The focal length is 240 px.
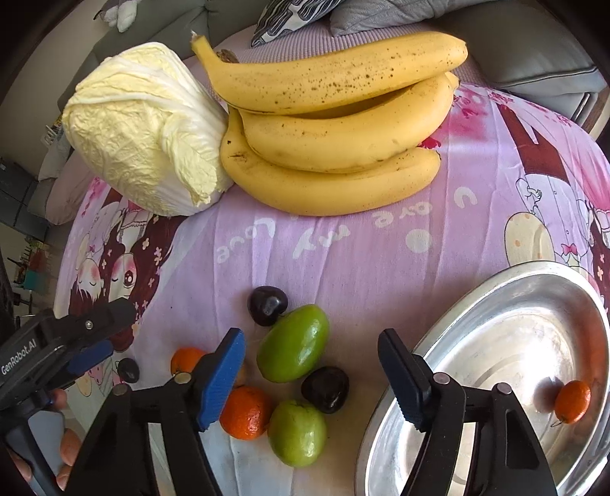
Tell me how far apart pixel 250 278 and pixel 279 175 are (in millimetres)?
79

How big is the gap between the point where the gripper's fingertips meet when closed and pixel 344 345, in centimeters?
3.0

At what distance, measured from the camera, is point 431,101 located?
0.109 metres

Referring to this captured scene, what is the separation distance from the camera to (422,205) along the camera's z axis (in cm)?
15.7

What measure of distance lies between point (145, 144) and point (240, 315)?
0.136m

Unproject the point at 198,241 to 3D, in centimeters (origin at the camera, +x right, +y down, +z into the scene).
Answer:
(-10.2, -2.6, 19.8)

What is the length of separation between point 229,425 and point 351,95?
0.220 meters

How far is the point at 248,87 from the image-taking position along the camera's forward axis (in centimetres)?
10.2

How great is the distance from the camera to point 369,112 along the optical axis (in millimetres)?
120

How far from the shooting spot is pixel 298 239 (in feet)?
0.572

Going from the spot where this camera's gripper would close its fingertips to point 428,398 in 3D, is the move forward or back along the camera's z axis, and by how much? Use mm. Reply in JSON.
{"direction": "back", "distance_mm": 65}

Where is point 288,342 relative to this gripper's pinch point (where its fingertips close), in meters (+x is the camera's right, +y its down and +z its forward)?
(-0.013, 0.006, 0.000)

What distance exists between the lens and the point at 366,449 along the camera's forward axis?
98 millimetres

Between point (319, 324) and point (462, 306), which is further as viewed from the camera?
point (319, 324)

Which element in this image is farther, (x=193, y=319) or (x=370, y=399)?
(x=193, y=319)

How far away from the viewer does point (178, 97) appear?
0.095m

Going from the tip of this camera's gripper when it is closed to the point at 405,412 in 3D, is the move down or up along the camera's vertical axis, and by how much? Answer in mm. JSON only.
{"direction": "down", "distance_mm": 17}

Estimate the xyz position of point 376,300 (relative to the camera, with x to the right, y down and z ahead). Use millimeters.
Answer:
(44, 20, 147)

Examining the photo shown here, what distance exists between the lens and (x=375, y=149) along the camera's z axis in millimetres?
123

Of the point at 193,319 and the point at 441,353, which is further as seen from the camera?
the point at 193,319

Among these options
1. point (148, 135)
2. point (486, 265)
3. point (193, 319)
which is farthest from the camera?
point (193, 319)

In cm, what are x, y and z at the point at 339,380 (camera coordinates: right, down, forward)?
(1.8, 6.7, 12.9)

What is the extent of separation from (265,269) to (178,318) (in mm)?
96

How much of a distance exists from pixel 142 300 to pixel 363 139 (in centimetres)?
25.3

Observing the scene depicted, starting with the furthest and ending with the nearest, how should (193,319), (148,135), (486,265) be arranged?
(193,319) > (486,265) > (148,135)

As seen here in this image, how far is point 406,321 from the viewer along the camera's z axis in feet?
0.452

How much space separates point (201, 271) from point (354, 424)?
0.557ft
